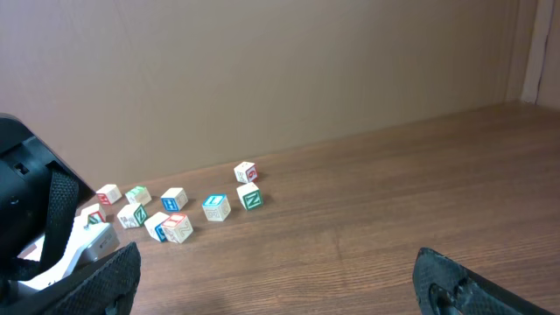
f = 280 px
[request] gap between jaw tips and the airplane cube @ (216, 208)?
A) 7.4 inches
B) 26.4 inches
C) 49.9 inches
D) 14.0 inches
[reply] D
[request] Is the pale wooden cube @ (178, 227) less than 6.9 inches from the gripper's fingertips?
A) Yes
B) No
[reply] B
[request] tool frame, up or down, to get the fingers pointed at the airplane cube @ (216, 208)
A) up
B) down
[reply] B
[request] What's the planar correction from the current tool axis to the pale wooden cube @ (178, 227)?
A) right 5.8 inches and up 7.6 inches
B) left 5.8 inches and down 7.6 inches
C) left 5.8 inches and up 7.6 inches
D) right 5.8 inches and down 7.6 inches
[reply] B
